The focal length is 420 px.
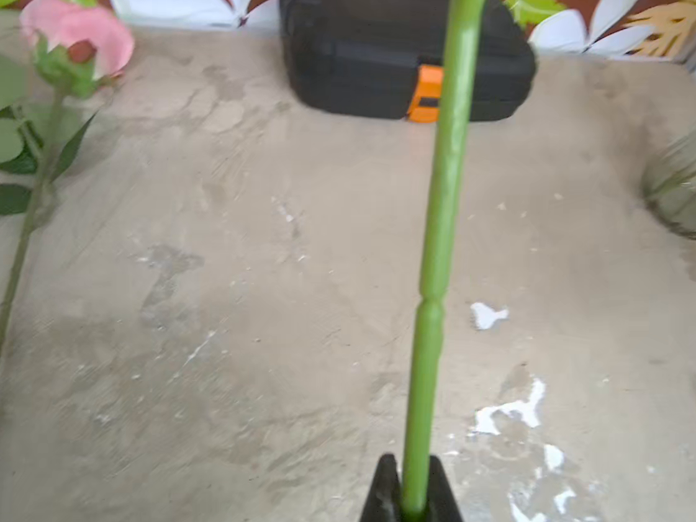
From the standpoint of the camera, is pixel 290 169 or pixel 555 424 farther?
pixel 290 169

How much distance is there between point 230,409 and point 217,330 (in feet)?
0.152

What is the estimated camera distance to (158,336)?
266 mm

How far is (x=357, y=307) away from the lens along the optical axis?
294mm

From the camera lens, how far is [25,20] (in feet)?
1.074

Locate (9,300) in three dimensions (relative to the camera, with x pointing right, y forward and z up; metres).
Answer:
(-0.185, 0.262, -0.020)

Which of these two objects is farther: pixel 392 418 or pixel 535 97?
pixel 535 97

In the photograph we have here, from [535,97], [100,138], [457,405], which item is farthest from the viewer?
[535,97]

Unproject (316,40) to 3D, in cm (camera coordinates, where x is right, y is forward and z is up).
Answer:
(-2.3, 33.7, 16.7)

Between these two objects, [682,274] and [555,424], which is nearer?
[555,424]

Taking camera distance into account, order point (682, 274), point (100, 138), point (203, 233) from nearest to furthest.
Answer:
point (203, 233) → point (100, 138) → point (682, 274)

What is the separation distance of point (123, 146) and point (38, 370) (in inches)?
6.23

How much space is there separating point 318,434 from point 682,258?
1.259 feet

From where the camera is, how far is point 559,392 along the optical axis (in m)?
0.283

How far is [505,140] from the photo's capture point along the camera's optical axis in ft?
1.371

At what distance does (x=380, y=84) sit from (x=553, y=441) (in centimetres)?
29.4

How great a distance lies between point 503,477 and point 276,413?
142 mm

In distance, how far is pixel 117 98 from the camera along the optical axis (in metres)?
0.357

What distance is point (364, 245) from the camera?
1.053 ft

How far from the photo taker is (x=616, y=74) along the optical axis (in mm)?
544

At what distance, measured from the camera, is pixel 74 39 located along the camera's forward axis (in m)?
0.319

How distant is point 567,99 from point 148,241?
478mm

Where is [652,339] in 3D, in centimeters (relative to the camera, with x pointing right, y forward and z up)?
(25.6, 31.9, -6.2)
